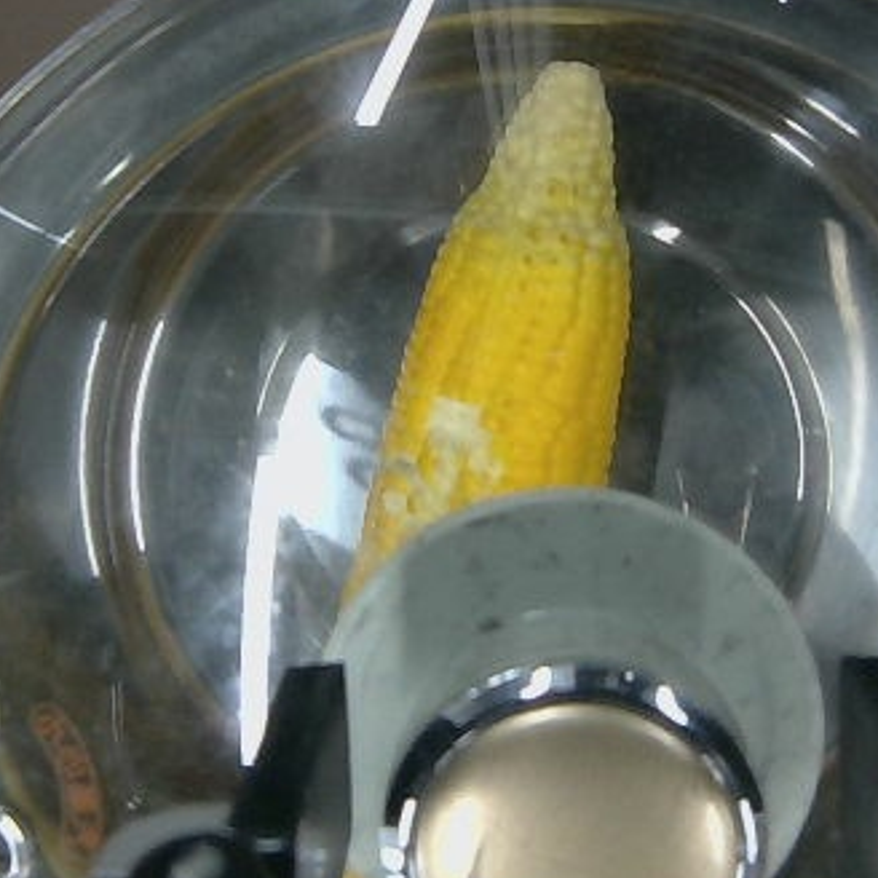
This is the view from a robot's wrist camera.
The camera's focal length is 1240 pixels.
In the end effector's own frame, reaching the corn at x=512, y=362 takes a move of 1 cm left, 3 cm up and 8 cm forward.
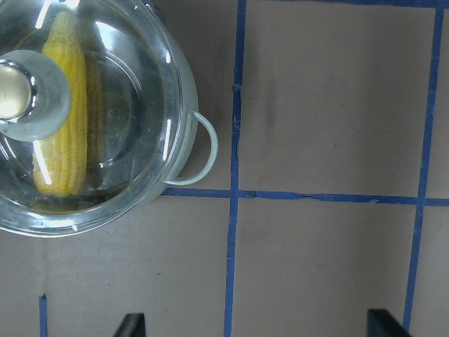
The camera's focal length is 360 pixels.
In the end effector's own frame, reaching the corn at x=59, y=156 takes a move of 18 cm left, 7 cm up and 21 cm forward.
